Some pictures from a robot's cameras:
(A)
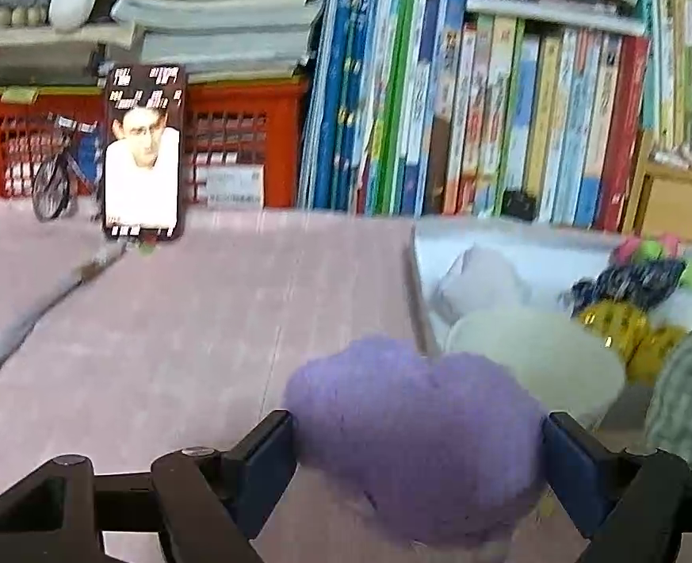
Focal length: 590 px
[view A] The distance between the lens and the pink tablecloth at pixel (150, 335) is 380 mm.
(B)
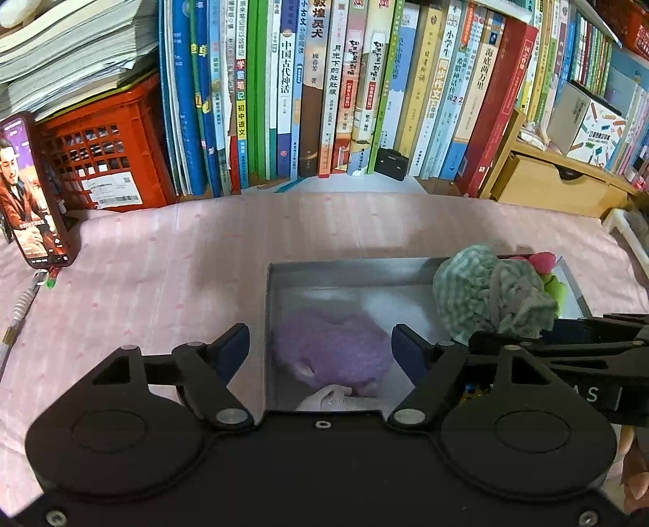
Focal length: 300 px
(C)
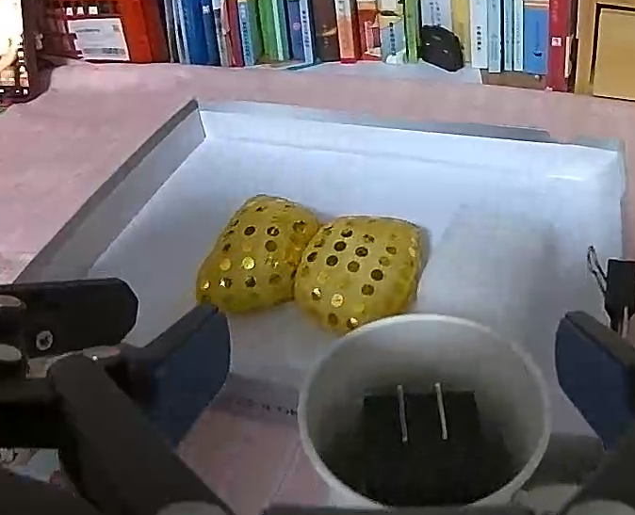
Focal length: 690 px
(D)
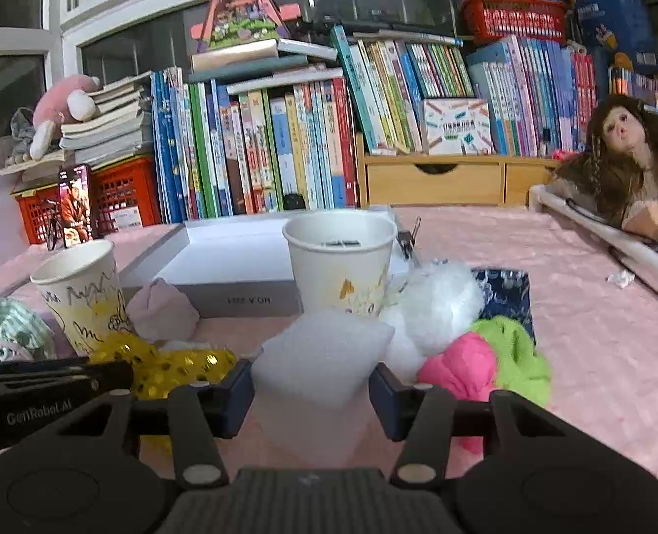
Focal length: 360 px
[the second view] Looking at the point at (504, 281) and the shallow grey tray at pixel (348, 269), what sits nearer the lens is the point at (504, 281).
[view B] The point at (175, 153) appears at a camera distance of 260 mm.
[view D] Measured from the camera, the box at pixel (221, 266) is 416 mm away.
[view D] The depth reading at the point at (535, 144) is 562 mm.
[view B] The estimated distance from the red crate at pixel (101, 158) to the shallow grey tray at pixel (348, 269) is 252 mm.
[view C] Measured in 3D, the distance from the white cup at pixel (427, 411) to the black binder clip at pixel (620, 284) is 134 mm.
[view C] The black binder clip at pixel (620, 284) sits 302 mm from the camera.
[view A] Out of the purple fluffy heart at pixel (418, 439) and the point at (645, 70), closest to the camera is the purple fluffy heart at pixel (418, 439).
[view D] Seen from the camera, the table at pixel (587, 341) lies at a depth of 231 mm.
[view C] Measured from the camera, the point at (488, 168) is 429 mm away.
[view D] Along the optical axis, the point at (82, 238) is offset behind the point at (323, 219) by 287 mm.
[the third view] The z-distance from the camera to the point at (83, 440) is 76 mm.
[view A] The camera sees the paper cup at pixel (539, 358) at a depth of 247 mm.
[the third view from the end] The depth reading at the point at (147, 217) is 261 mm.
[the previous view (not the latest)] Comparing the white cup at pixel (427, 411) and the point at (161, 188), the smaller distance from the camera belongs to the white cup at pixel (427, 411).
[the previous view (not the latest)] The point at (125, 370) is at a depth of 108 mm.
